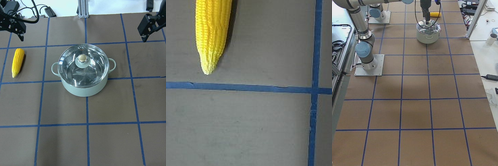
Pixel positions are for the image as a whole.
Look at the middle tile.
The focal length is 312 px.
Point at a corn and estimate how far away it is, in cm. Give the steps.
Location: (214, 0)
Edge pixels: (195, 7), (232, 10)
Apparent span = √((232 − 195)² + (10 − 7)²) = 37 px
True span ≈ 5.1 cm
Distance from the camera = focal length × true span ÷ apparent span = 312 × 5.1 ÷ 37 = 43.0 cm
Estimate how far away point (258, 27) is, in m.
0.471
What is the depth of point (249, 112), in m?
0.483
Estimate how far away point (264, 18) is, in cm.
47.0
